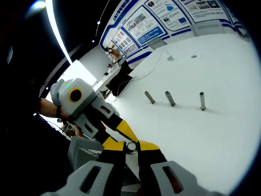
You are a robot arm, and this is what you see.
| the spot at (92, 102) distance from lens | 16.8 cm |
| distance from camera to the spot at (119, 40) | 282.5 cm |
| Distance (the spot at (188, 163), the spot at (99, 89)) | 207.5 cm |
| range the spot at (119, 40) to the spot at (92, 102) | 363.4 cm |
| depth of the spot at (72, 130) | 285.3 cm |
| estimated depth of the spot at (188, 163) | 11.6 cm |
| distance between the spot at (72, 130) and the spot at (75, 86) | 389.5 cm |
